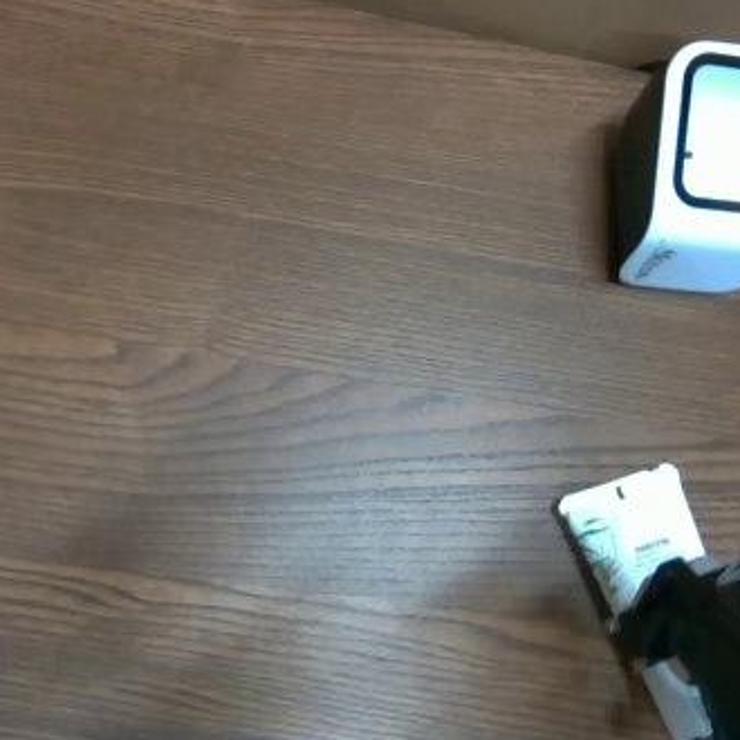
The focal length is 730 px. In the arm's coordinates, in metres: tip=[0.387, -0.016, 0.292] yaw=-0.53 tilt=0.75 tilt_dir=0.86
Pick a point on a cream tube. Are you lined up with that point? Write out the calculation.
Cream tube: at (626, 516)
Spot straight below the gripper: (263, 615)
Gap right in the picture ≈ 0.204 m
Gap up in the picture ≈ 0.056 m
Picture right, in the arm's axes = (cos(yaw), sin(yaw)) = (cos(-0.53), sin(-0.53)) = (0.863, -0.506)
Picture up, in the arm's axes = (-sin(yaw), cos(yaw)) = (0.506, 0.863)
Move = gap right * picture right + gap up * picture up = 0.204 * (0.863, -0.506) + 0.056 * (0.506, 0.863) = (0.204, -0.055) m
Target = tip + move = (0.387, -0.016) + (0.204, -0.055) = (0.591, -0.071) m
Distance to move = sqrt(0.204^2 + (-0.055)^2) = 0.211 m
Lined up (within 0.02 m)? 0.211 >= 0.02, so no
